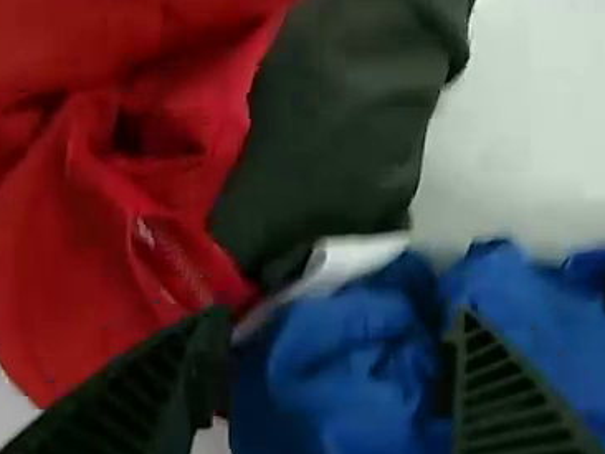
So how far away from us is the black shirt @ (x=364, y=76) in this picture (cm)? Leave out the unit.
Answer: 20.4
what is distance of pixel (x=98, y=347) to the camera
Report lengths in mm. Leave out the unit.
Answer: 228
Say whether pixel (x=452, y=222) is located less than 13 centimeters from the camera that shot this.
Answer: No.
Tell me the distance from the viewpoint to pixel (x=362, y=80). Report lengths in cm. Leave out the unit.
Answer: 20.3
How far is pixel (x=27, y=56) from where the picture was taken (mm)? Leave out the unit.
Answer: 225
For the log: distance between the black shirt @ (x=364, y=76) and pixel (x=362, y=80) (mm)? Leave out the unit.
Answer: 1
